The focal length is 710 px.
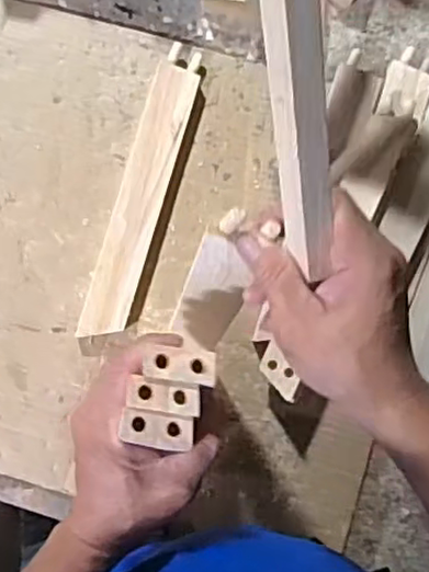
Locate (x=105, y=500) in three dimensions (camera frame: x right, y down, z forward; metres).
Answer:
(-0.071, 0.141, 0.452)

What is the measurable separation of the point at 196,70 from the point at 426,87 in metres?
0.23

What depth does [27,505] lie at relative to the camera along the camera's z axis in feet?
2.27

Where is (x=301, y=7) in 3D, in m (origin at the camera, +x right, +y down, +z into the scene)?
(0.037, -0.123, 0.326)

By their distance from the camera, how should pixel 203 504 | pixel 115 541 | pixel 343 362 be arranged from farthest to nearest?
pixel 203 504
pixel 115 541
pixel 343 362

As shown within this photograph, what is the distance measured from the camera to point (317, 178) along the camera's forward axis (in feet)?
1.27

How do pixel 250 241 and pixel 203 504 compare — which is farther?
pixel 203 504

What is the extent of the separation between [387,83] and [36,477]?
1.741ft

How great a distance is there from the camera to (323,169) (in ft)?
1.27

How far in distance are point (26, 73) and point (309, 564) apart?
1.821 ft

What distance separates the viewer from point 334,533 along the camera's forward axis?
0.71m

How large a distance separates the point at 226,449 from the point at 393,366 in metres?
0.34

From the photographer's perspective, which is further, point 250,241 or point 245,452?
point 245,452

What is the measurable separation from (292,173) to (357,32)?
45.9 centimetres

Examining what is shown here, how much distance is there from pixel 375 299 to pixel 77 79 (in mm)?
473

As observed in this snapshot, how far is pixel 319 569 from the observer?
47.5 cm

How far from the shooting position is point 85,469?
465 millimetres

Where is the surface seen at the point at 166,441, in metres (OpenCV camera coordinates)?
(-0.030, 0.096, 0.429)

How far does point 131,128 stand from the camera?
2.428 feet

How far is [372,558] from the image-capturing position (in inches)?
28.02

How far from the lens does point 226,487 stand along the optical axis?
70.8 cm

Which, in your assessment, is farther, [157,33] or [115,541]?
[157,33]

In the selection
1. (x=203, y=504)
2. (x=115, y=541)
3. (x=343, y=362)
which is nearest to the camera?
(x=343, y=362)
